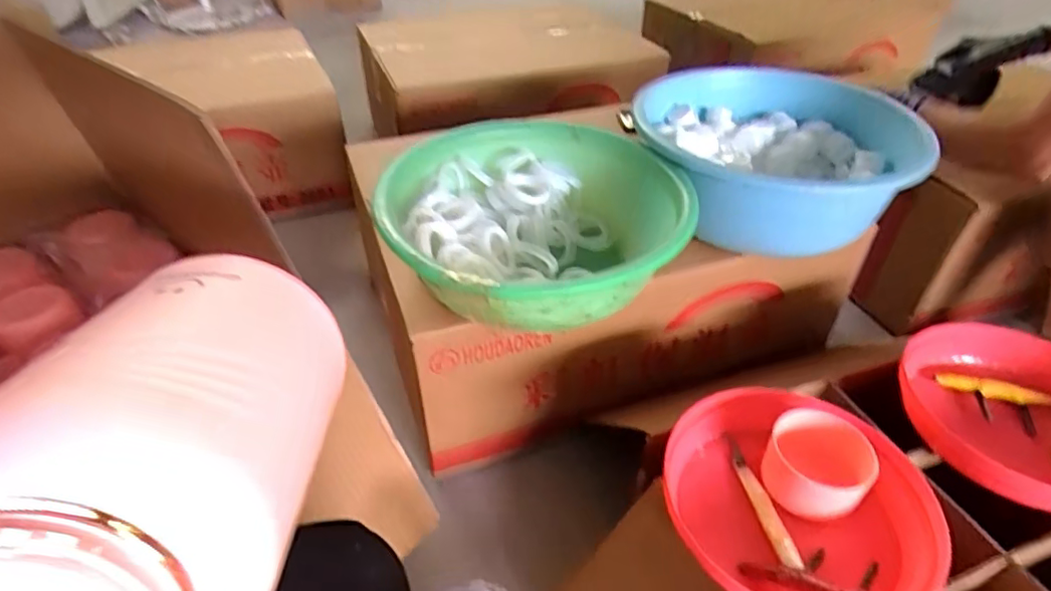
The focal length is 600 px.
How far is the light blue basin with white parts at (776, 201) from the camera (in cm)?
82.2
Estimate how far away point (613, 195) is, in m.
0.652
